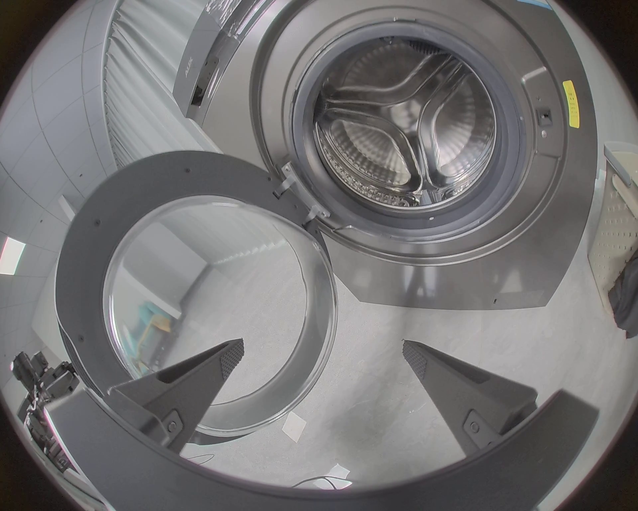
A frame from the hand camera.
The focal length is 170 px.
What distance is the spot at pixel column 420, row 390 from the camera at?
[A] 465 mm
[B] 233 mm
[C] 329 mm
C
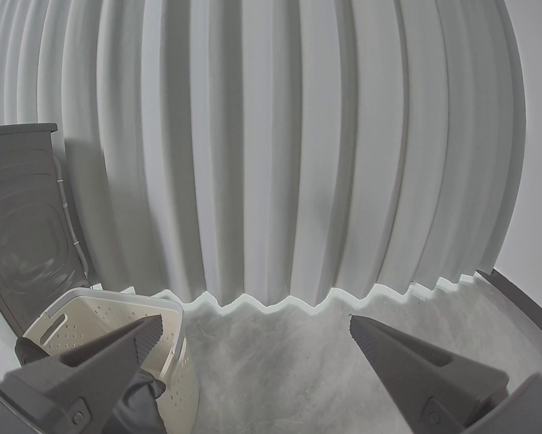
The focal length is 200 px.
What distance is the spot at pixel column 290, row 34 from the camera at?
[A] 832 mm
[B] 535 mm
B
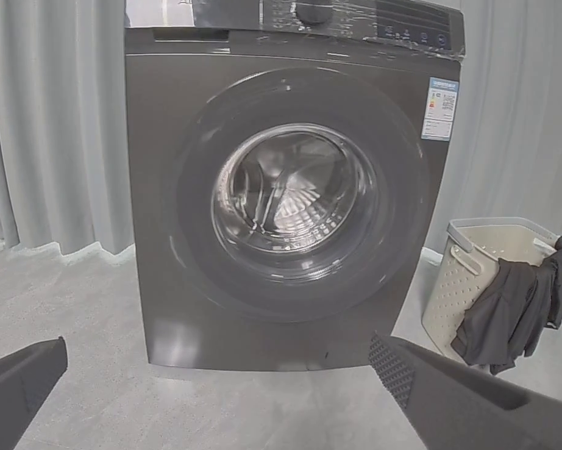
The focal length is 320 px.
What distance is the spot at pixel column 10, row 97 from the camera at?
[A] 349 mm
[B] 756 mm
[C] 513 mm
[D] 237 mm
B
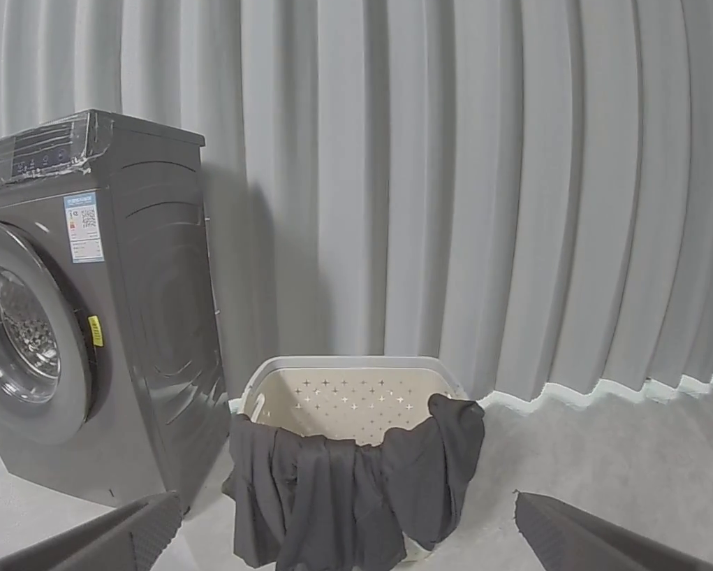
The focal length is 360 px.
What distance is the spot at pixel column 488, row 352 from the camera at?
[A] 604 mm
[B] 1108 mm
B
